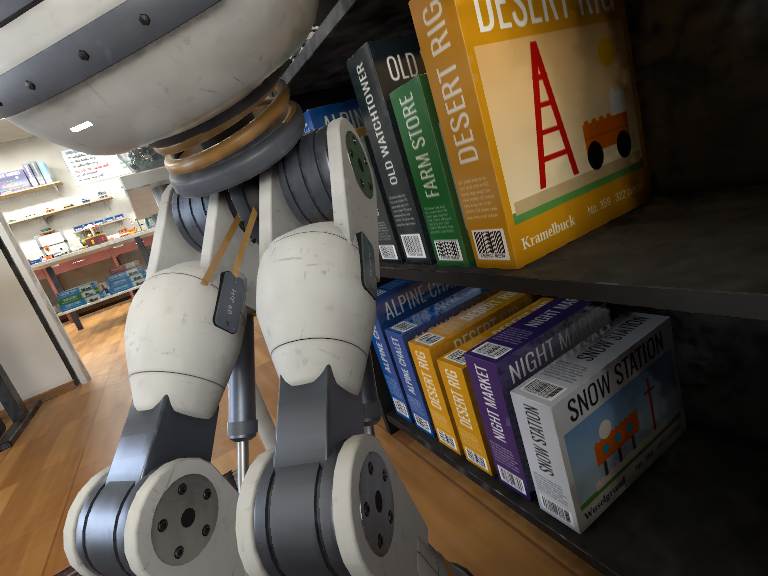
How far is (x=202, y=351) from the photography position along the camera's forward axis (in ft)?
1.31

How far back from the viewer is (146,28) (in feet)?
0.89

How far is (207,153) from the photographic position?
15.92 inches

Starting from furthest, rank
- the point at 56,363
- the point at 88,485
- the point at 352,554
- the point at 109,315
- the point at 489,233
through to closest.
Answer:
the point at 109,315
the point at 56,363
the point at 489,233
the point at 88,485
the point at 352,554

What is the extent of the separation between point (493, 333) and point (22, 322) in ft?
8.61

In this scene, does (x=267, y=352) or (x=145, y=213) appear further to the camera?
(x=267, y=352)

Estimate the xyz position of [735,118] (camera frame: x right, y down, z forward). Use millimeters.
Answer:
(421, -203, 506)

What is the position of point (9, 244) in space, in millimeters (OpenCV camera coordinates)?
(-1972, -229, 2223)

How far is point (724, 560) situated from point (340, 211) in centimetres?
59.7

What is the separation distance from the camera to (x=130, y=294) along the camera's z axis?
605.3 centimetres

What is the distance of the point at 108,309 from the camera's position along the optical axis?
19.785 feet

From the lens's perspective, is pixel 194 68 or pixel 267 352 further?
pixel 267 352

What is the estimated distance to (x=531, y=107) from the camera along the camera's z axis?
47.3cm

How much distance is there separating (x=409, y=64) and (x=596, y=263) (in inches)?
14.71

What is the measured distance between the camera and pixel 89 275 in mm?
6281

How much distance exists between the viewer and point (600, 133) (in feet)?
1.75

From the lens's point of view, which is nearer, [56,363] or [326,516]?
[326,516]

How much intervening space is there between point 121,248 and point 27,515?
558.4 centimetres

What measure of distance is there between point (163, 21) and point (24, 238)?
24.451 feet

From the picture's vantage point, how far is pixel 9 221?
568.4 cm

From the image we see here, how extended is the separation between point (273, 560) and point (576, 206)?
485 millimetres

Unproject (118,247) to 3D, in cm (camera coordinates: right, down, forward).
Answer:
(-373.7, -57.0, 594.1)

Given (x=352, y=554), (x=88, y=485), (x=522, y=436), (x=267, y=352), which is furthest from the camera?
(x=267, y=352)
